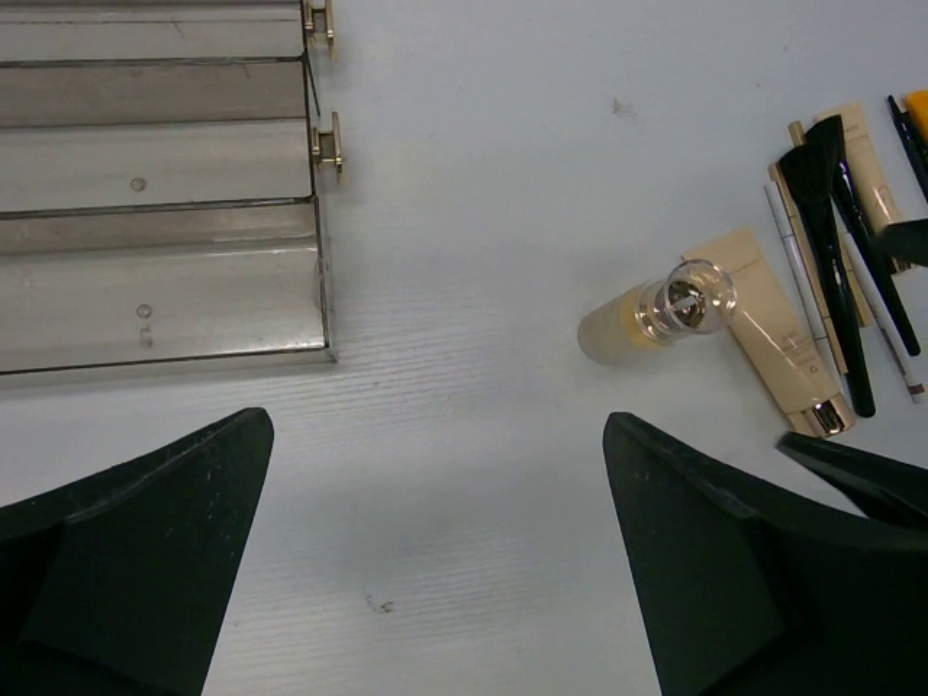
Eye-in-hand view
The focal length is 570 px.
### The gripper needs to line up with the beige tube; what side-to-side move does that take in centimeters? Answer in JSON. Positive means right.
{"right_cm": 20.7}

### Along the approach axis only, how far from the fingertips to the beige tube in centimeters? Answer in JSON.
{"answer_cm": 15.6}

